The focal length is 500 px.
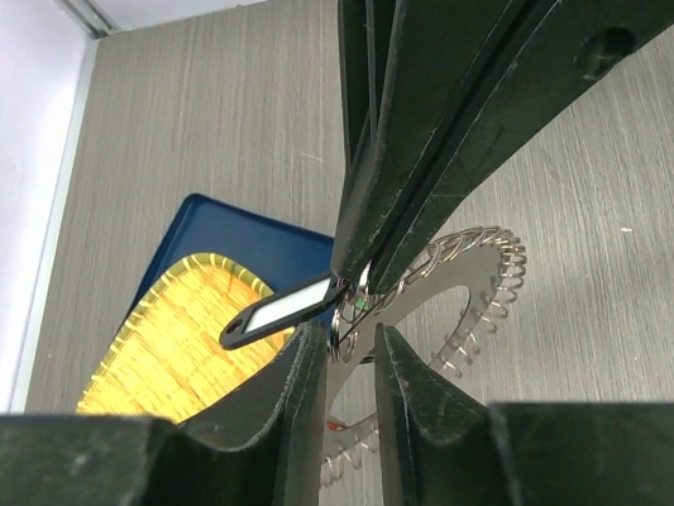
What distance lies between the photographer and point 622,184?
43.2cm

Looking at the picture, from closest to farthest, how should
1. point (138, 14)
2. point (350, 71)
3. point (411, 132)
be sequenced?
point (411, 132) → point (350, 71) → point (138, 14)

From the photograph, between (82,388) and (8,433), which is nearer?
(8,433)

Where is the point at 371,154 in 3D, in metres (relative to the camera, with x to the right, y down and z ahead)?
(0.008, -0.023, 0.116)

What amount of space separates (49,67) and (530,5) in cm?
74.1

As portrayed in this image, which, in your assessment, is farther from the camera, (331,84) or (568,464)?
(331,84)

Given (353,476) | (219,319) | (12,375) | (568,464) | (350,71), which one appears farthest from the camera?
(12,375)

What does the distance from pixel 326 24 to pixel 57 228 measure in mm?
402

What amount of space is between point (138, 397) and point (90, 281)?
0.541 ft

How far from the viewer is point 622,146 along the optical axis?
0.44 metres

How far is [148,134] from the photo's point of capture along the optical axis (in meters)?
0.62

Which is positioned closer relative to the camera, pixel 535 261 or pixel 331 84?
pixel 535 261

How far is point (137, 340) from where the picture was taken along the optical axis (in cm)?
48.5

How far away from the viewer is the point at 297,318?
5.67 inches

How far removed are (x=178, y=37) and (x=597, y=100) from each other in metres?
0.51

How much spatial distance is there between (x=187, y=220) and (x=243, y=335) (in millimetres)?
424

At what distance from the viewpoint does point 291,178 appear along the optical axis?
534mm

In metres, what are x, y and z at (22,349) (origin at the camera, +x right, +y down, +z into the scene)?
(-0.353, 0.109, 0.564)

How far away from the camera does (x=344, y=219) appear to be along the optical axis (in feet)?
0.43

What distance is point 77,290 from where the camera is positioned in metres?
0.56

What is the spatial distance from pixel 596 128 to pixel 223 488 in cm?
50.3

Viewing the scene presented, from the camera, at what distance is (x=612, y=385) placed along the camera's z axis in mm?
379

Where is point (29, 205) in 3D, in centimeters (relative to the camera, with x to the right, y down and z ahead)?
(-36.9, -5.7, 61.2)
